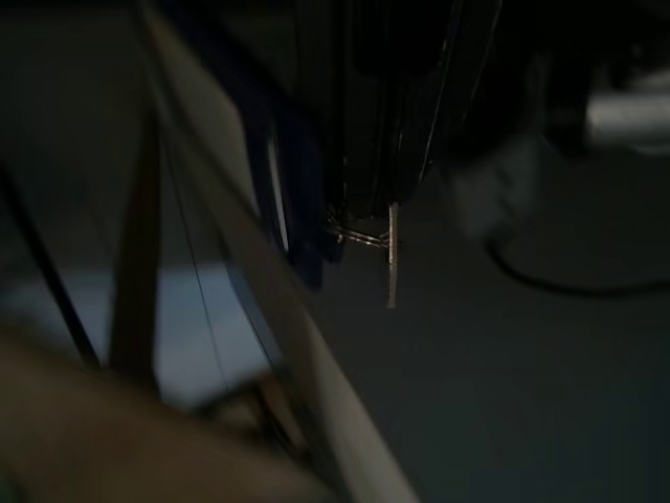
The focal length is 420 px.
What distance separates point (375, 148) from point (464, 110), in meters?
About 0.016 m, straight-line.
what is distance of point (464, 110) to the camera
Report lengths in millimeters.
68 mm from the camera.
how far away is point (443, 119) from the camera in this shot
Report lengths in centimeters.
6.8 cm.
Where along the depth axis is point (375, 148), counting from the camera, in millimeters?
Point (375, 148) sits about 72 mm away.
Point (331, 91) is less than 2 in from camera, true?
Nope
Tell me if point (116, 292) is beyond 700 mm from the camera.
Nope
